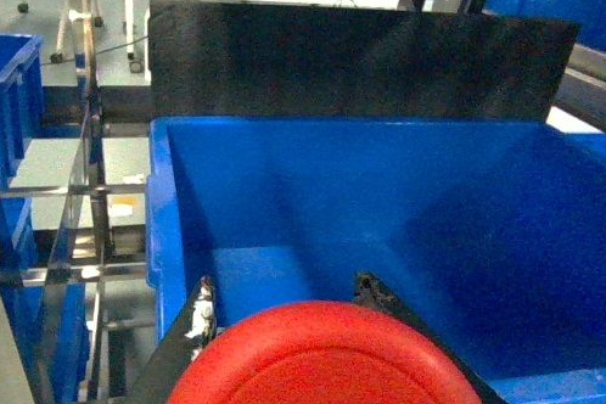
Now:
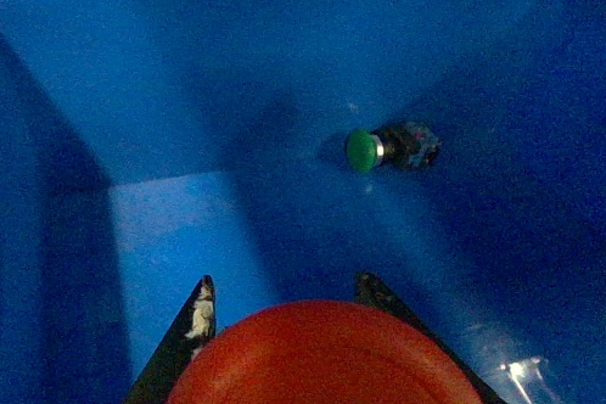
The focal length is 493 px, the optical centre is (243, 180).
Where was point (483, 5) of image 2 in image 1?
[471, 146]
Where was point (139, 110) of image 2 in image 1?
[242, 197]
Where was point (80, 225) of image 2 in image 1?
[194, 271]
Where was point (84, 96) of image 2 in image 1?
[211, 185]
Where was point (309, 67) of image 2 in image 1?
[354, 178]
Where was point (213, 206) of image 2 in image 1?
[283, 267]
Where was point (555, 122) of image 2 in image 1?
[530, 229]
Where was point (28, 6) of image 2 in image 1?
[193, 130]
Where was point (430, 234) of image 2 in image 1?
[437, 299]
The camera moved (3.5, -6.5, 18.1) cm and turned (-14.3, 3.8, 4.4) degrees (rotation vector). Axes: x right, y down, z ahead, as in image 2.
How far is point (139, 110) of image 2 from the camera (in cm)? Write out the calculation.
Match in image 1: (242, 197)
Lens distortion: small
Without the rotation = (242, 197) rotated by (14.3, -3.8, -4.4) degrees = (205, 74)
Parallax in x = 205 - 139 = 66 px
Pixels from centre = 205 - 243 = -38 px
Depth = (focal length * move right - pixels from centre * move ahead) / parallax = (493 * 3.5 - (-38) * 18.1) / 66 = (1725.5 - (-687.8)) / 66 = 2413.3 / 66 = 36.6 cm
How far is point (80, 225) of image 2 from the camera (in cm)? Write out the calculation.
Match in image 1: (194, 271)
Lens distortion: small
Without the rotation = (194, 271) rotated by (14.3, -3.8, -4.4) degrees = (164, 152)
Parallax in x = 164 - 80 = 84 px
Pixels from centre = 164 - 243 = -79 px
Depth = (focal length * move right - pixels from centre * move ahead) / parallax = (493 * 3.5 - (-79) * 18.1) / 84 = (1725.5 - (-1429.9)) / 84 = 3155.4 / 84 = 37.6 cm
